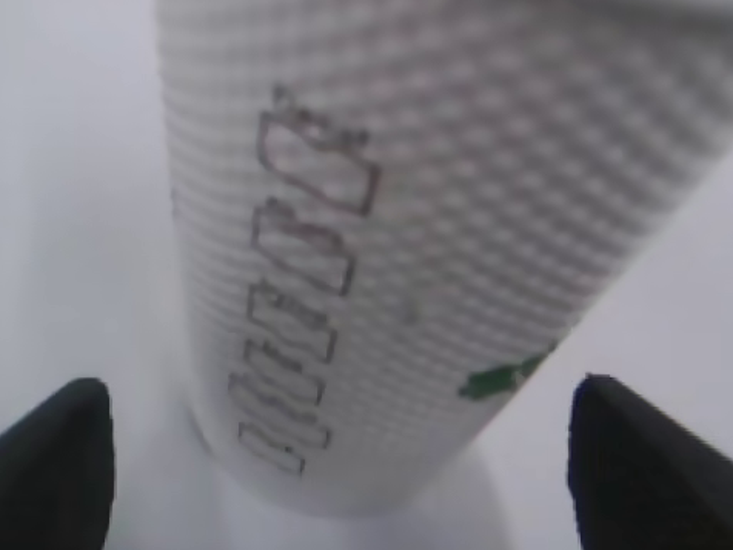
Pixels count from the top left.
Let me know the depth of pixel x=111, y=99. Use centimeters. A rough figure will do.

approx. 19 cm

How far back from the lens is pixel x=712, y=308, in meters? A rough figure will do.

approx. 0.19 m

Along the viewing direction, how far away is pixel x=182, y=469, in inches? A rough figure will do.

approx. 5 in

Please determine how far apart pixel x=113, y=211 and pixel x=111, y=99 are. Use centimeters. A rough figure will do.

approx. 4 cm

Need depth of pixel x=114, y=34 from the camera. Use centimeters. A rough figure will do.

approx. 21 cm

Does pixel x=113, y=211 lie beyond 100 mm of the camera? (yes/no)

yes

